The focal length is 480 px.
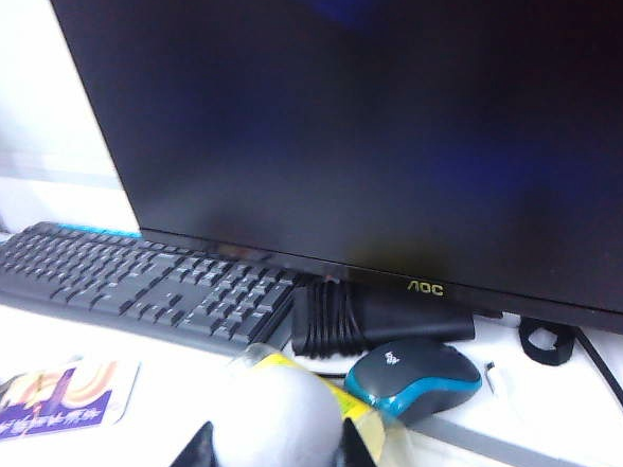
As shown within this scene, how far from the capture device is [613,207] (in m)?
0.23

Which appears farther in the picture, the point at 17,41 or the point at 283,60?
the point at 17,41

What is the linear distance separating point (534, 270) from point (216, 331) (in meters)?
0.26

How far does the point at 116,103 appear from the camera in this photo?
0.37m

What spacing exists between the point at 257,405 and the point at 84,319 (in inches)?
17.55

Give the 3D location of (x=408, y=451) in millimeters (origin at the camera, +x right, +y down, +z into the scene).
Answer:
(59, 132, 290)

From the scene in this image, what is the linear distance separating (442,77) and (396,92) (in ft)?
0.08

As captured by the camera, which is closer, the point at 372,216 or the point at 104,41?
the point at 372,216

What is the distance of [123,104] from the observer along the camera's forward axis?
1.187 feet

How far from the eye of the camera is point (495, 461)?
28.9 cm

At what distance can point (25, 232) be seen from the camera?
661mm

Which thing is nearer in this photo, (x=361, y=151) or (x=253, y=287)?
(x=361, y=151)

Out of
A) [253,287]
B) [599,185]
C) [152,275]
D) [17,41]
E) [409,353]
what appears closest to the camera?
[599,185]

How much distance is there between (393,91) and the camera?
0.824 ft

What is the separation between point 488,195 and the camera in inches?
10.05

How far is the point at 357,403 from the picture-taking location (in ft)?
0.94

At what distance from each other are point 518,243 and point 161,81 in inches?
9.82

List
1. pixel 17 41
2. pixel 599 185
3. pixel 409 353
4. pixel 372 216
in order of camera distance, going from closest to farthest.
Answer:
pixel 599 185 → pixel 372 216 → pixel 409 353 → pixel 17 41

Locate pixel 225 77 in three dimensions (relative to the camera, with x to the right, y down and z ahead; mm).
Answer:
(-53, -96, 301)

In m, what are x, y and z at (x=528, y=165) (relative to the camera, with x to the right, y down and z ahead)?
(0.107, -0.034, 0.237)

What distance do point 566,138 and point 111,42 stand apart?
29.1 centimetres

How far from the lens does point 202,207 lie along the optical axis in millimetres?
382

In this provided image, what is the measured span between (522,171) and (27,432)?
40.3 cm
